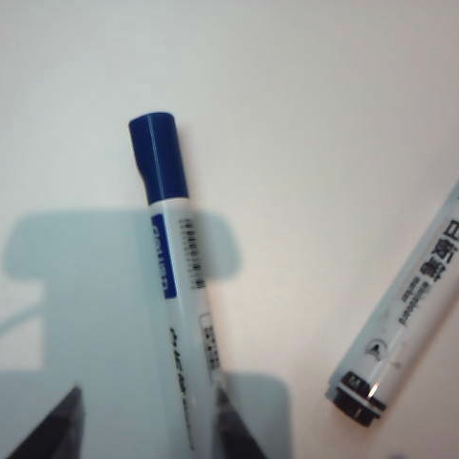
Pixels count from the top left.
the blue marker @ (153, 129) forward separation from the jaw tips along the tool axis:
0.082 m.
